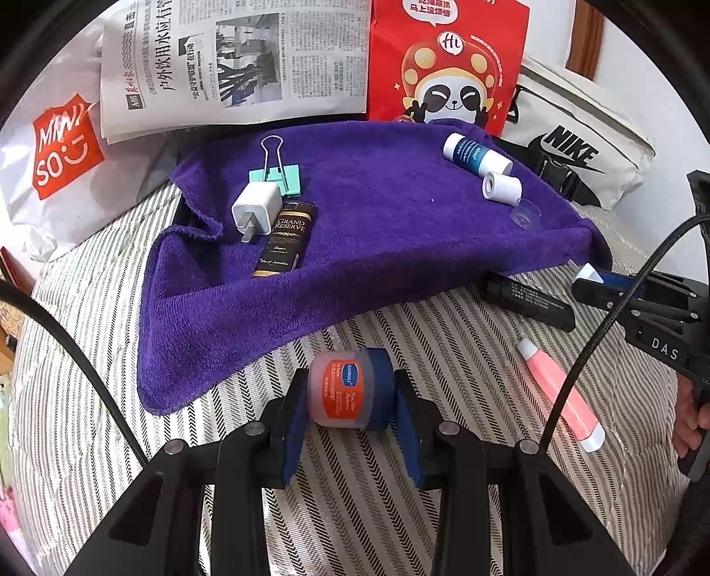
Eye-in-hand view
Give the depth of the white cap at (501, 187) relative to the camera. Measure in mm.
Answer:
Approximately 206 mm.
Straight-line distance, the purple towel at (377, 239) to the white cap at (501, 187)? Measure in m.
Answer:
Roughly 0.141 m.
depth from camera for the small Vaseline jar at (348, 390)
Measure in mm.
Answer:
That's 103 mm.
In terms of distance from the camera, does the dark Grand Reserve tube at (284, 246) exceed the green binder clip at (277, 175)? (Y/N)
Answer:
N
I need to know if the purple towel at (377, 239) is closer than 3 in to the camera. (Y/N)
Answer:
N
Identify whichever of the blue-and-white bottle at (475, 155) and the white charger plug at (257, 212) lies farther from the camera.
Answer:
The blue-and-white bottle, by depth.
